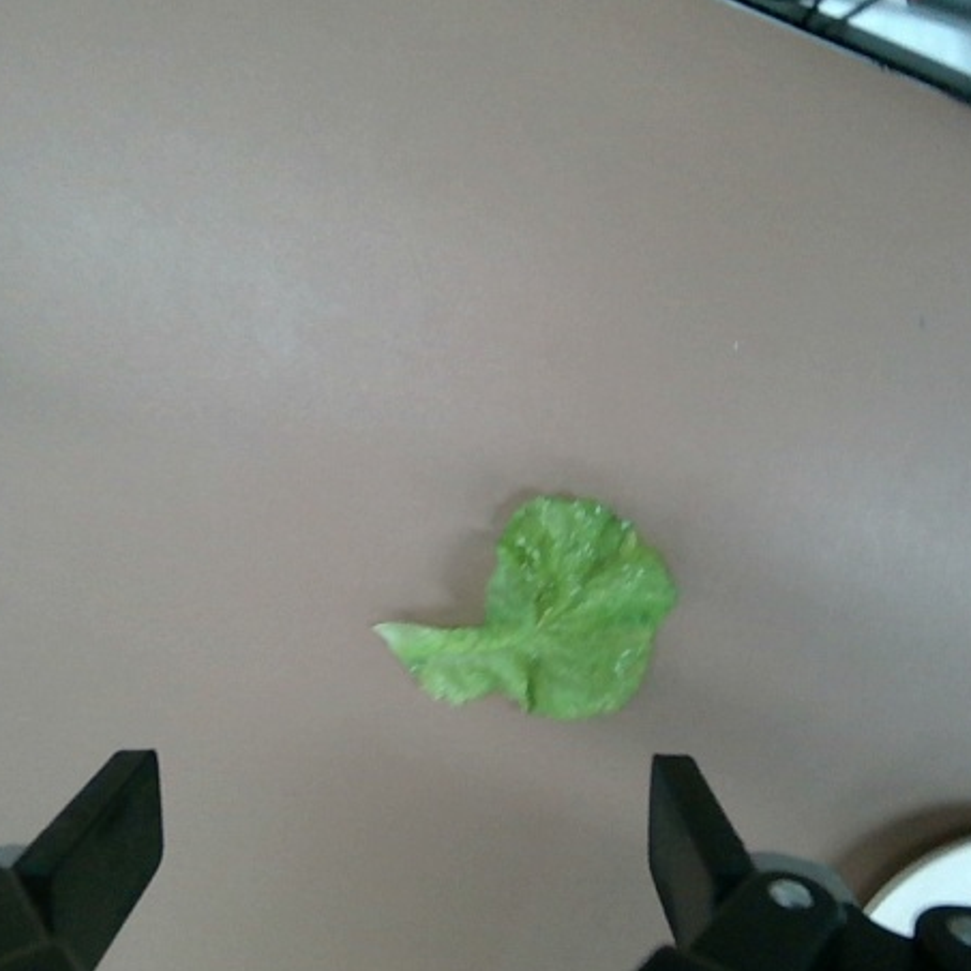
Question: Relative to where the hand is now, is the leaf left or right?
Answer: right

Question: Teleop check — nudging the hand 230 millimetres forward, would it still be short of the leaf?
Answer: yes

